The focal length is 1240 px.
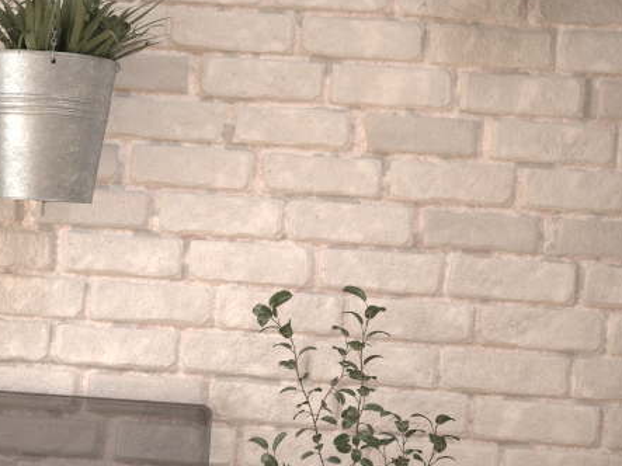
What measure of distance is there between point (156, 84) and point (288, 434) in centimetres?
58

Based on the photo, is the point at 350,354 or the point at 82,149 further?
the point at 350,354

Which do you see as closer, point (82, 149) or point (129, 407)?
point (82, 149)

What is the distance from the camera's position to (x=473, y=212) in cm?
195

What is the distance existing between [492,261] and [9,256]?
0.74m

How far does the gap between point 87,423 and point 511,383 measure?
652mm

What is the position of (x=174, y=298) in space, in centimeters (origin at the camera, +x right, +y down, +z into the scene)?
(-21, 10, 192)

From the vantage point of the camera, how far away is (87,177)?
5.58 feet

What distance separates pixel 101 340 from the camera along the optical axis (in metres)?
1.91

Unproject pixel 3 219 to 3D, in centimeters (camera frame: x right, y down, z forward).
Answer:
(-48, -2, 190)

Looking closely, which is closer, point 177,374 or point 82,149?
point 82,149

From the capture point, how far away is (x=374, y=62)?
1.93 m

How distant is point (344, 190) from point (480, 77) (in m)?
0.27

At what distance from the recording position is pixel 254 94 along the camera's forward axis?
1.92 m

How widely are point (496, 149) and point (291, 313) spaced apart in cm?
40

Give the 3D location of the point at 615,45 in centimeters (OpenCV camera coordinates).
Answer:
(46, -29, 196)

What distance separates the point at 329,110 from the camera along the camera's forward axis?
193 cm

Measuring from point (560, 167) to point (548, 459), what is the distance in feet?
1.46

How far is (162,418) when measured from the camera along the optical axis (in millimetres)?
1910

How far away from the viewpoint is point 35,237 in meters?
1.90

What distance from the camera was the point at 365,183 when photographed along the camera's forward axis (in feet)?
6.35
